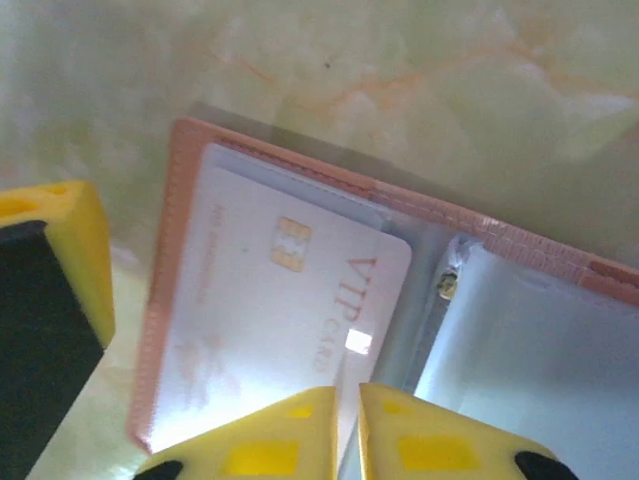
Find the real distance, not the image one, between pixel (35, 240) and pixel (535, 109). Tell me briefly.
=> ~96 millimeters
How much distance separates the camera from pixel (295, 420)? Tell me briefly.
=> Depth: 77 millimeters.
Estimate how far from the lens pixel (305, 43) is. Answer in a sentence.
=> It's roughly 107 millimeters from the lens.
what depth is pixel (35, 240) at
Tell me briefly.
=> About 85 millimeters from the camera.
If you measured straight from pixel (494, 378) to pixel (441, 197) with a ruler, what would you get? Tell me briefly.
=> Roughly 40 millimeters.
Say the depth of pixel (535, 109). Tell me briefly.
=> 86 millimeters, roughly.
